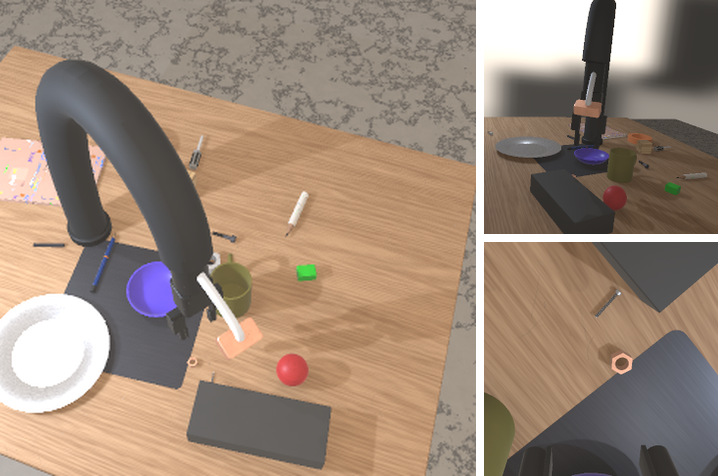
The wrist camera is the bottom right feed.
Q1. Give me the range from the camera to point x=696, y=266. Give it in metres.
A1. Around 0.164 metres

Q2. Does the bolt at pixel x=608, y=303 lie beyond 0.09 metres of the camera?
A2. Yes

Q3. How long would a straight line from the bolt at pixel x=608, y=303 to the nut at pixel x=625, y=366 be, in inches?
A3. Around 2.1 inches

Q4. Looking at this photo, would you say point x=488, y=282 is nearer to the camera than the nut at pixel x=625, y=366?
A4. Yes

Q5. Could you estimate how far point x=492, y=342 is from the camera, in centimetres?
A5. Around 21.5 centimetres

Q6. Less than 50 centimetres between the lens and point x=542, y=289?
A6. Yes

